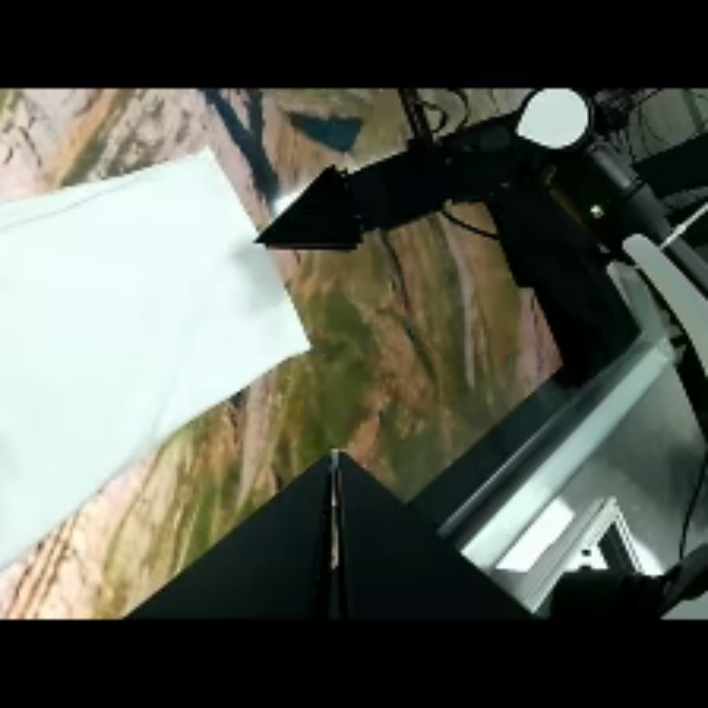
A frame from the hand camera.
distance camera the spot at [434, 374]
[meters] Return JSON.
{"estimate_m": 0.775}

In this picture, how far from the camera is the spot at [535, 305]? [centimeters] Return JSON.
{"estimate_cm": 93.2}

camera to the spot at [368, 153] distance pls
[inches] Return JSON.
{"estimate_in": 30.5}

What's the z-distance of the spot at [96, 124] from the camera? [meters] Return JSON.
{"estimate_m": 0.564}

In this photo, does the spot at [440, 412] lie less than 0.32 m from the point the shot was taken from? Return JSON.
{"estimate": false}

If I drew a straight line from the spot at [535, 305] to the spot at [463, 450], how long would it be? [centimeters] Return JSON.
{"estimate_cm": 24.9}

